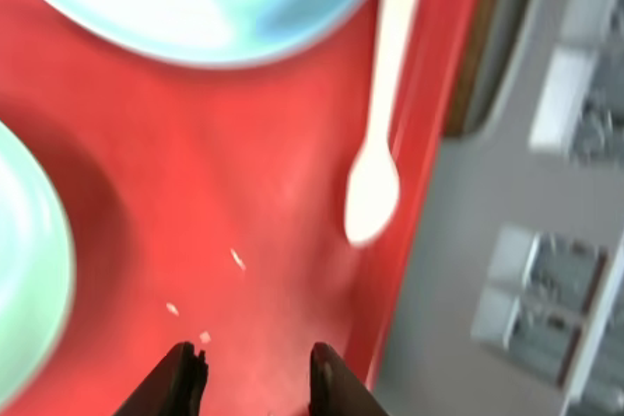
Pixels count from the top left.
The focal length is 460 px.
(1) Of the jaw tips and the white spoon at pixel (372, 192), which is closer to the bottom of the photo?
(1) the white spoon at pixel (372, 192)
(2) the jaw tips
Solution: 2
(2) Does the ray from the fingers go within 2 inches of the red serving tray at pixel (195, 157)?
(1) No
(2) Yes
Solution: 2
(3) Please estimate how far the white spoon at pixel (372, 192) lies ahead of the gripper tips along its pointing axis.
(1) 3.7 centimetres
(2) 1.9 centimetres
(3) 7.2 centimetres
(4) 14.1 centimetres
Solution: 4
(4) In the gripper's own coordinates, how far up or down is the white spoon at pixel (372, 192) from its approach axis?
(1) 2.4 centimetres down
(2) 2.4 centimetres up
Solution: 1
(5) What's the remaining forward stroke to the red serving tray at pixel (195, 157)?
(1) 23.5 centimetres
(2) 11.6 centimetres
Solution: 2
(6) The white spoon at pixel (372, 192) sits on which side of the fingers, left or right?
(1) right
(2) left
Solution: 1
